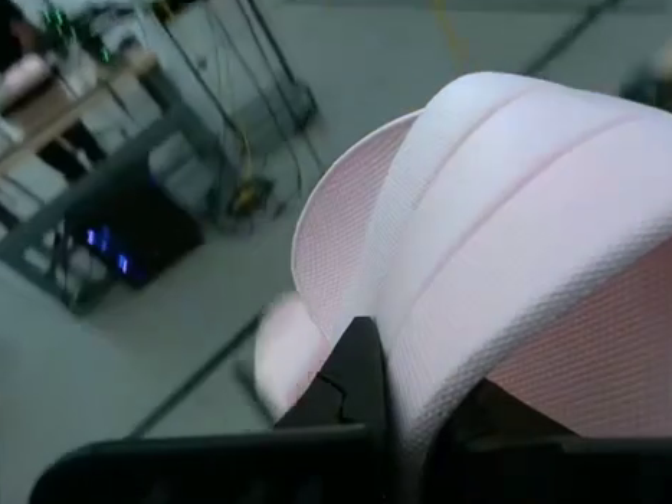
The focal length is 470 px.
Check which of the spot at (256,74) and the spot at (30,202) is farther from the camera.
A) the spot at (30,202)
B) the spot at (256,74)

B

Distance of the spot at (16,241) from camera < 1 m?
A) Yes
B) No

B

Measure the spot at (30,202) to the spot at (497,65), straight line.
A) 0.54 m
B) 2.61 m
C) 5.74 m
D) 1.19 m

B

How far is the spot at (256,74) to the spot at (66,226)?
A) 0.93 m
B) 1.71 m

B

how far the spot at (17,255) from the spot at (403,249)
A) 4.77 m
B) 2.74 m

B

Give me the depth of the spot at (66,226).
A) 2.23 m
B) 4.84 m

A

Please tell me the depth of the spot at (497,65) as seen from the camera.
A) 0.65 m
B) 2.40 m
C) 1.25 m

B

